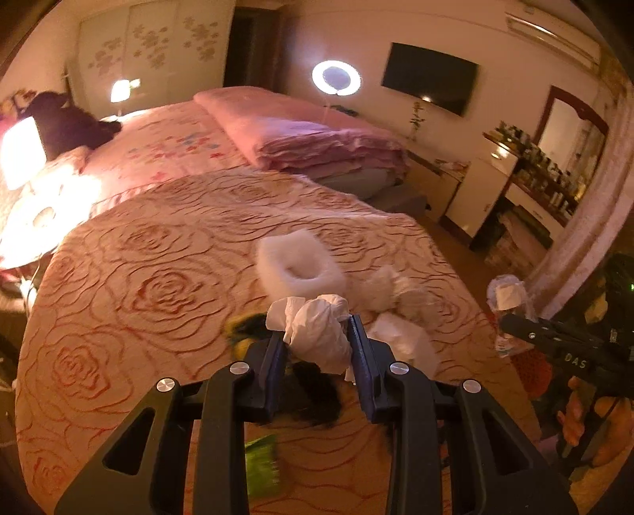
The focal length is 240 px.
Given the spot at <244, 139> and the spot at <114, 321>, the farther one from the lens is the spot at <244, 139>.
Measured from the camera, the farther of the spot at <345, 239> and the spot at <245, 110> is the spot at <245, 110>.
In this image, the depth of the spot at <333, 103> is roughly 261.1 centimeters.
